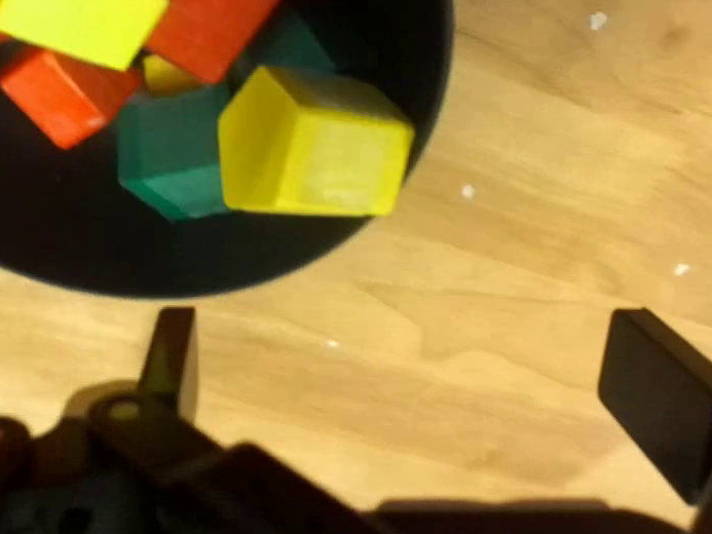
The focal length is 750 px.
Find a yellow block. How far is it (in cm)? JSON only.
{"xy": [316, 136], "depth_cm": 18.2}
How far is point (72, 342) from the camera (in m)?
0.37
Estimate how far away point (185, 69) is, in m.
0.22
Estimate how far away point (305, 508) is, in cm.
8.6
